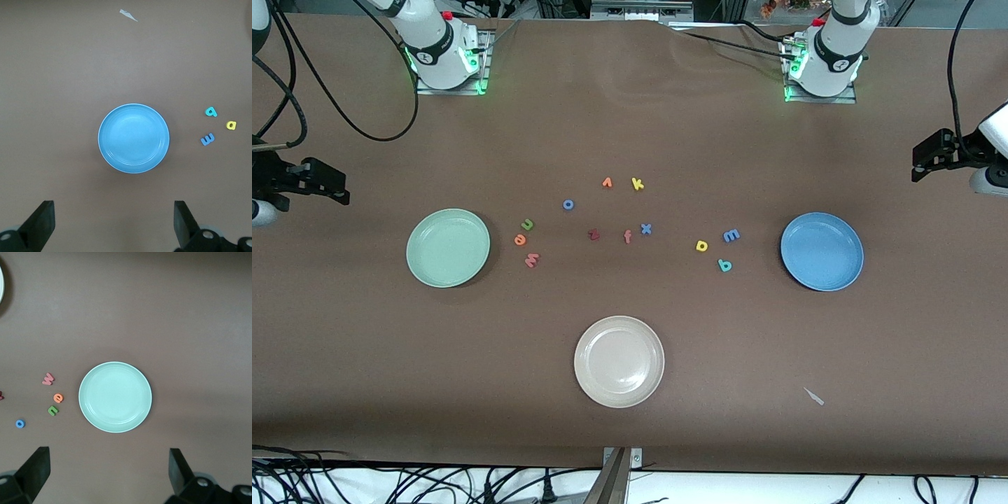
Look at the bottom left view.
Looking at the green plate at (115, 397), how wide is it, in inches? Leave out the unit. 7.8
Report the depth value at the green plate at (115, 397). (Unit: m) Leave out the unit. 0.571
